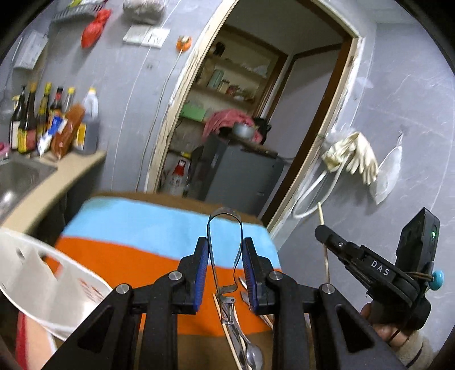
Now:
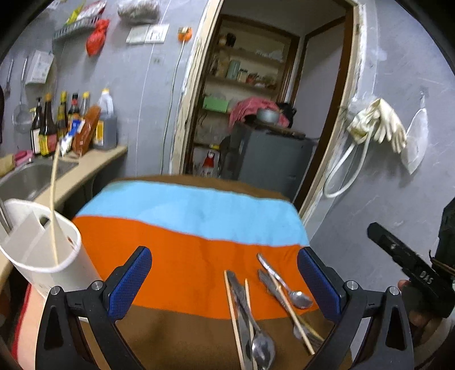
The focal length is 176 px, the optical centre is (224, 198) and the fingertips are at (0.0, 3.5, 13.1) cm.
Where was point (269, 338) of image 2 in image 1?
[257, 348]
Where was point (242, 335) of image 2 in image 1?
[235, 347]
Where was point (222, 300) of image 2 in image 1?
[215, 320]
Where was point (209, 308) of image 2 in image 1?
[205, 327]
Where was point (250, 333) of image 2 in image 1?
[242, 345]
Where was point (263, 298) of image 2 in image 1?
[248, 315]
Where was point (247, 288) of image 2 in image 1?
[234, 308]
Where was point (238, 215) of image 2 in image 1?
[218, 239]
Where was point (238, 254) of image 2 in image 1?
[223, 278]
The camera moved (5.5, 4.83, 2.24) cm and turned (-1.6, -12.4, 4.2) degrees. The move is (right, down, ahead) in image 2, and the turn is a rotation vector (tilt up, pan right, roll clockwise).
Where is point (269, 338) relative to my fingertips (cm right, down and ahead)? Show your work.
Match in image 1: (257, 348)
Lens distortion: too large to triangulate
Estimated depth ≈ 16.9 cm
Right of the camera ≈ 5.8 cm
Down from the camera ≈ 18.3 cm
Offset = (right, down, depth) − fingertips = (5.8, 18.3, 16.9) − (0.0, 3.5, 13.1) = (5.8, 14.8, 3.8) cm
Between the fingers? no
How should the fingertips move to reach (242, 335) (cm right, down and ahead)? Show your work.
Match in image 1: (235, 347)
Lens distortion: too large to triangulate
Estimated depth ≈ 17.4 cm
Right of the camera ≈ 2.2 cm
Down from the camera ≈ 17.5 cm
Offset = (right, down, depth) − fingertips = (2.2, 17.5, 17.4) − (0.0, 3.5, 13.1) = (2.2, 14.0, 4.3) cm
Between the fingers? no
